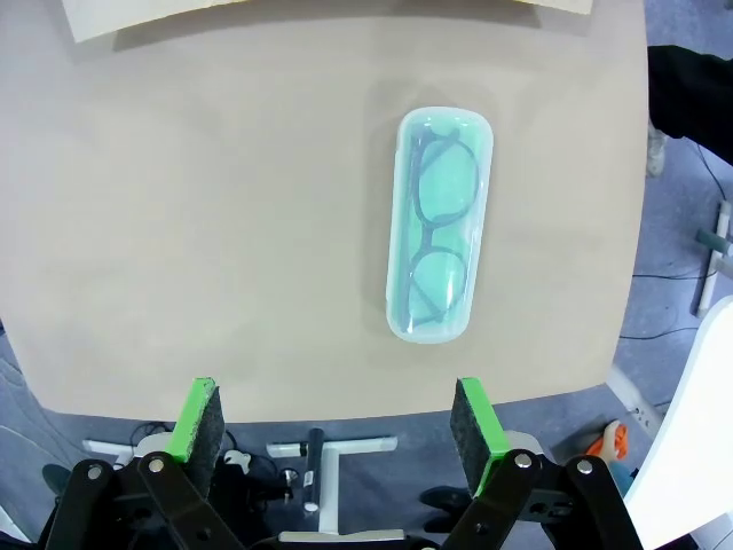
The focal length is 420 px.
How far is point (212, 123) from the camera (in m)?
0.25
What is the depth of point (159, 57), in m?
0.23
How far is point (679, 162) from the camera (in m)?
1.15
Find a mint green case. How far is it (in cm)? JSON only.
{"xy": [443, 142], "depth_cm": 24.2}
